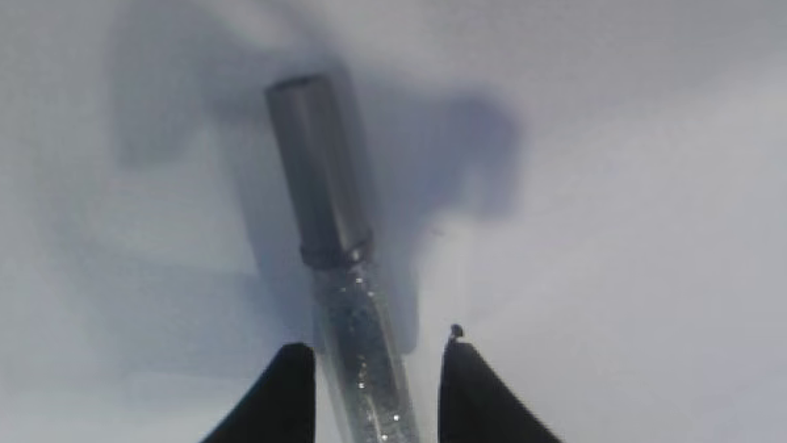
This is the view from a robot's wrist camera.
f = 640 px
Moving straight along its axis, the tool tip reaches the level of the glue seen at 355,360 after 0.9 centimeters.
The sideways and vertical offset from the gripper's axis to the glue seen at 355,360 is 0.5 centimeters left and 0.1 centimeters up.
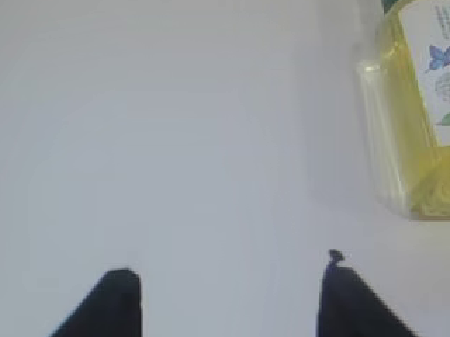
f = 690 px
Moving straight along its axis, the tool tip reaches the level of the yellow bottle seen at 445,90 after 27.2 centimeters.
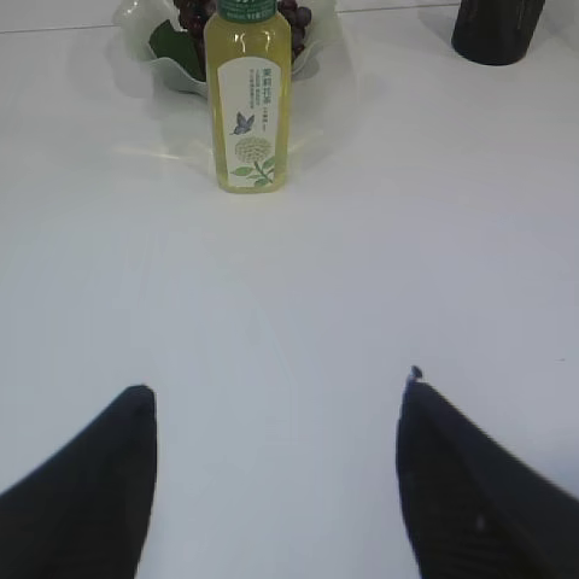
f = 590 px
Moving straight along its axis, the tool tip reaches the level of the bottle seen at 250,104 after 34.5 centimeters.
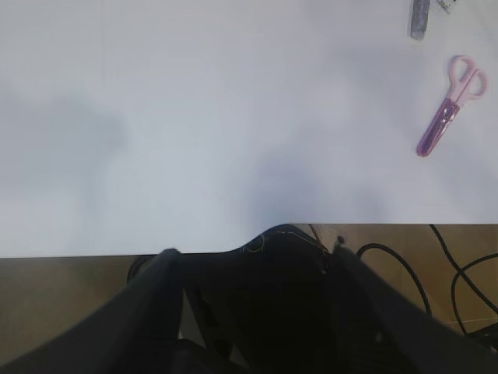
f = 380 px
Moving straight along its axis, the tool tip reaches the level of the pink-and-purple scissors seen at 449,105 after 30.8 centimeters.
